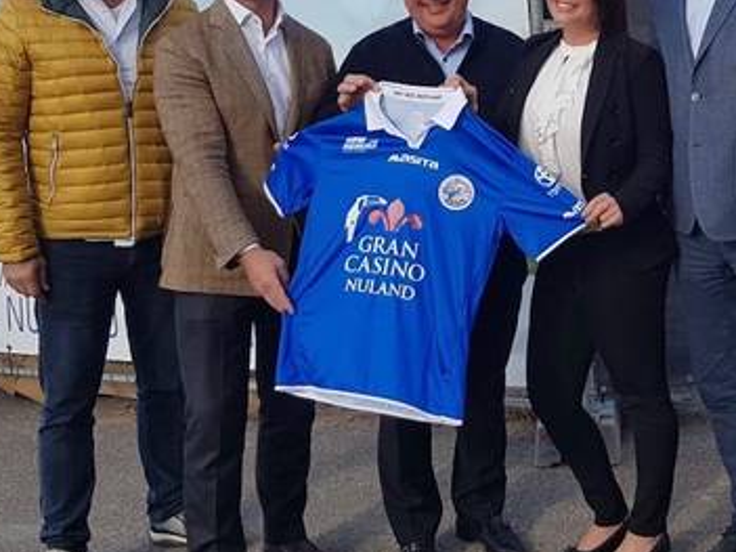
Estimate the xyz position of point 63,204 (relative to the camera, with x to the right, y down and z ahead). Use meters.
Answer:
(-0.88, -0.21, 3.87)

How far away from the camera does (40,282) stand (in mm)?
3912

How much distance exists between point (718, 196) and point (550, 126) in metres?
0.51

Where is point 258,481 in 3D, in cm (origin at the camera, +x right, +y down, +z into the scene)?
(-33, 63, 407)

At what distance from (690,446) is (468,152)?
2063mm

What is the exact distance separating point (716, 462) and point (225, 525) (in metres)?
2.00

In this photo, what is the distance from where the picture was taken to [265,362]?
3.93 metres

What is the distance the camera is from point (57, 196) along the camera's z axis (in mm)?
3869

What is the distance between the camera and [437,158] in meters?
3.51

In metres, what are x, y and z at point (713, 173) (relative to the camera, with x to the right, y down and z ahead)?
(0.92, -0.27, 3.39)

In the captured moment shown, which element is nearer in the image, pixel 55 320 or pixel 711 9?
pixel 711 9

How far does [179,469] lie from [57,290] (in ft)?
2.58

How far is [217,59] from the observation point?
11.7ft

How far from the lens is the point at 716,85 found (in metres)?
3.35

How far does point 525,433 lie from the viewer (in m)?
5.37

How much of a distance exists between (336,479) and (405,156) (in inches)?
72.1

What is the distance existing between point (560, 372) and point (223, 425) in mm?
977

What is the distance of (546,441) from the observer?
4.95m

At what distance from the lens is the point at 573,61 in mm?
3580
